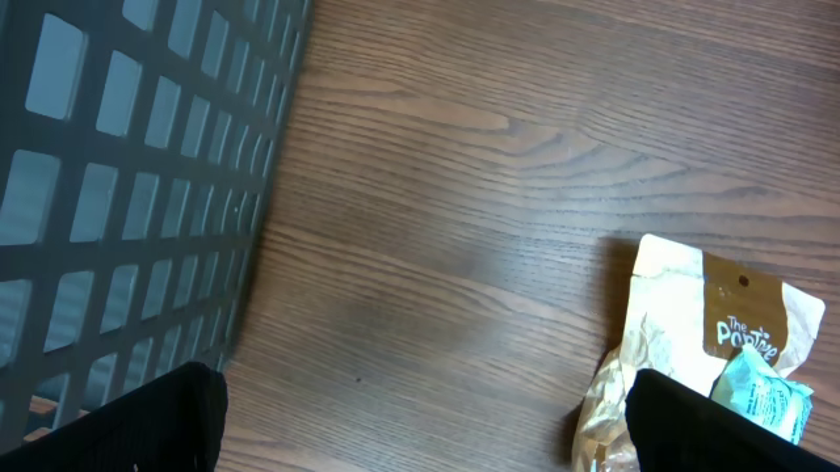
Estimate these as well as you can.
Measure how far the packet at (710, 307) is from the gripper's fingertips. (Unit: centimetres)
Approx. 23.9 cm.
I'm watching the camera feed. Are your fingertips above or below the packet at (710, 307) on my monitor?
Below.
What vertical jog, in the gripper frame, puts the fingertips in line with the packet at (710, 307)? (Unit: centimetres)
Down by 7.9 cm.
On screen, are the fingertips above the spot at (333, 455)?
Yes.
